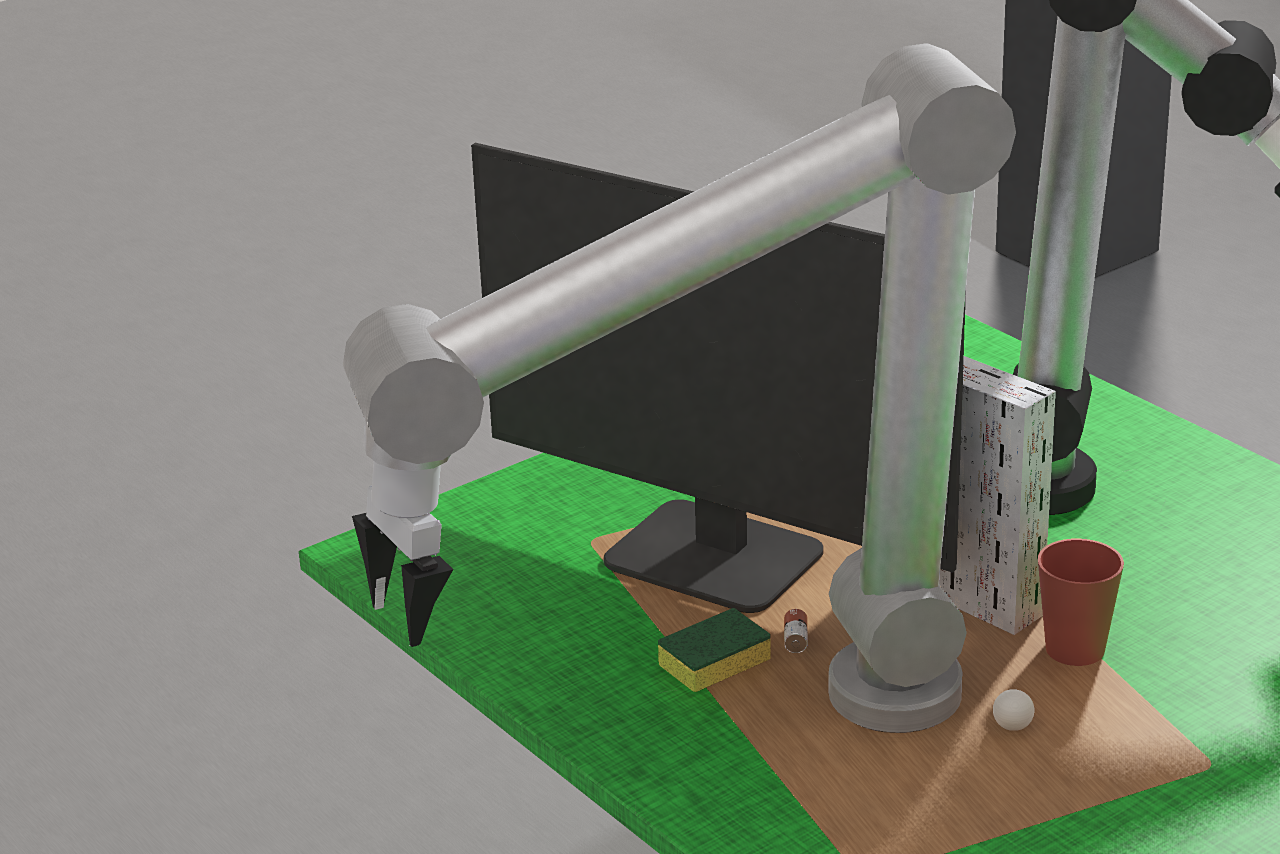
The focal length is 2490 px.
depth at point [658, 69] ... 6.1 m
point [183, 124] range from camera ... 5.9 m
Euclidean distance the sponge near [714, 649] to the battery near [795, 631] ... 0.1 m
